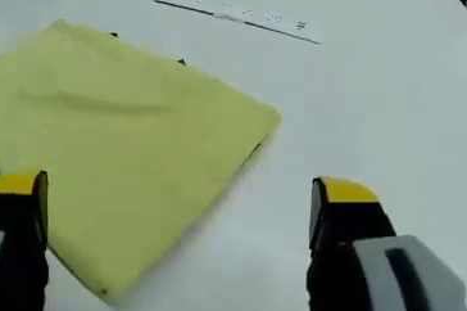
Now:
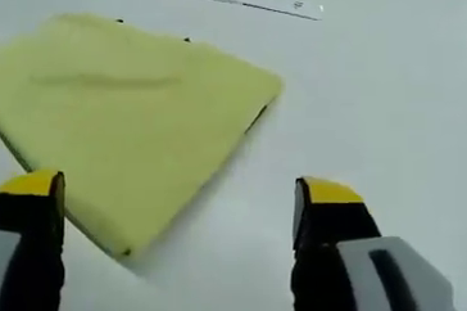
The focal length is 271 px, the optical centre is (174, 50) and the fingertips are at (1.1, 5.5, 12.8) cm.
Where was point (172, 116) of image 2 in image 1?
[161, 149]
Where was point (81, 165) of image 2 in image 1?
[65, 196]
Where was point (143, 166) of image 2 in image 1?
[127, 203]
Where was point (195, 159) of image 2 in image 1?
[182, 200]
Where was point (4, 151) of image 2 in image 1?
out of view
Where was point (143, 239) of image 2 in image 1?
[122, 280]
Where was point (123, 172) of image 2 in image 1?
[107, 209]
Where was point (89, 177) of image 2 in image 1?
[72, 211]
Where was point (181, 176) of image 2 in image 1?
[166, 216]
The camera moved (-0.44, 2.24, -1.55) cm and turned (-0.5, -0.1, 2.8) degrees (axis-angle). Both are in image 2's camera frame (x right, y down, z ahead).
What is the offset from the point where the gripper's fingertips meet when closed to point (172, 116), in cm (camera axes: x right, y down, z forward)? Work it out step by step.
Match in image 1: (161, 149)
Lens distortion: too large to triangulate
Estimated depth: about 22.2 cm
Right of the camera = (x - centre x) * depth / focal length = (172 - 174) * 22.2 / 271 = -0.2 cm
Down from the camera = (y - centre y) * depth / focal length = (116 - 50) * 22.2 / 271 = 5.4 cm
From the fingertips = (right, down, depth) - fingertips = (-0.2, 5.4, 22.2) - (1.1, 5.5, 12.8) = (-1.3, -0.1, 9.4) cm
Between the fingers? no
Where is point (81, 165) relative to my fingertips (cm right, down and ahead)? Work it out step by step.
Match in image 1: (65, 196)
Lens distortion: too large to triangulate
Estimated depth: about 18.9 cm
Right of the camera: about -7.3 cm
Down from the camera: about 9.0 cm
From the fingertips = (right, down, depth) - fingertips = (-7.3, 9.0, 18.9) - (1.1, 5.5, 12.8) = (-8.4, 3.5, 6.1) cm
Between the fingers? no
